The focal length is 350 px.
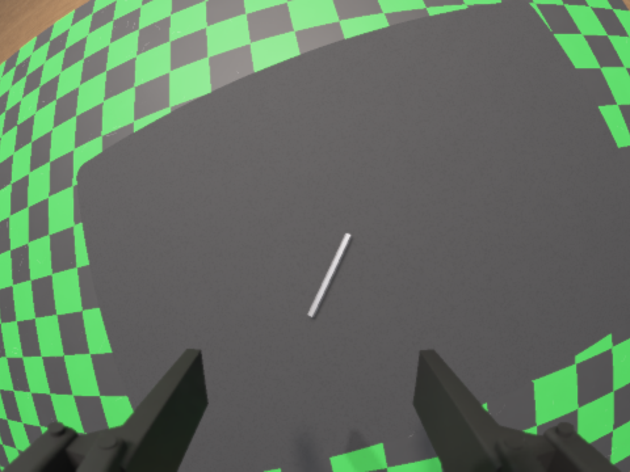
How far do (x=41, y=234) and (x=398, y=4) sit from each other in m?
0.407

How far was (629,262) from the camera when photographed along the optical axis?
20.2cm

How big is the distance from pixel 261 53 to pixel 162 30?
0.405 ft

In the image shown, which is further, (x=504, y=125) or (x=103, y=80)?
(x=103, y=80)

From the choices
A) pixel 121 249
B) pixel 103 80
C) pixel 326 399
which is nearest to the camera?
pixel 326 399

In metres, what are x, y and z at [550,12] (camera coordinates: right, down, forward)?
(0.228, -0.218, 0.235)

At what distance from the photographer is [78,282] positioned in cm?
26.6

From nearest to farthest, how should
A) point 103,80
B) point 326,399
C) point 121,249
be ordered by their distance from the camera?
point 326,399 < point 121,249 < point 103,80

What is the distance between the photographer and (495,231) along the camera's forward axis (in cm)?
22.3

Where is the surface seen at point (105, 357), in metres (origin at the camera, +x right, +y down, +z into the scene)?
(-0.183, 0.105, 0.253)

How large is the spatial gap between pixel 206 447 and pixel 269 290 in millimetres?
141

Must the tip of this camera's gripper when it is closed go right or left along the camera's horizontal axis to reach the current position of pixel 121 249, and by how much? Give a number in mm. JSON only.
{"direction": "left", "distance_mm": 160}

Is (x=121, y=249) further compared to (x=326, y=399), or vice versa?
(x=121, y=249)

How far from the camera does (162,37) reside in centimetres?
28.5

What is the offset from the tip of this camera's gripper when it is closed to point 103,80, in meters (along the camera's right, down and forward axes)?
(-0.218, -0.213, 0.175)

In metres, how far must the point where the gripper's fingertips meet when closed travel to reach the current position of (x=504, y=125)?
0.231

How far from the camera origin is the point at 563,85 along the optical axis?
0.226 metres

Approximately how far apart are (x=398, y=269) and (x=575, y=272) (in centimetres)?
14.1

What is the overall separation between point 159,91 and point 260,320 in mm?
220

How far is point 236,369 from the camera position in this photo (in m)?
0.237

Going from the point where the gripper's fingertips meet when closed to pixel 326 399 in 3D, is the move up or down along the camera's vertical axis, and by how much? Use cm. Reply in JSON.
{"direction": "down", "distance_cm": 6.2}

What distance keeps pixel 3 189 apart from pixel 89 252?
19.2cm

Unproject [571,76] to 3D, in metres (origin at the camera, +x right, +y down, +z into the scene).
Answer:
(0.225, -0.141, 0.226)

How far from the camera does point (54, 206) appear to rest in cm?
28.0

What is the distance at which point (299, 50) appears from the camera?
0.855ft

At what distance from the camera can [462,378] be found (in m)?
0.214
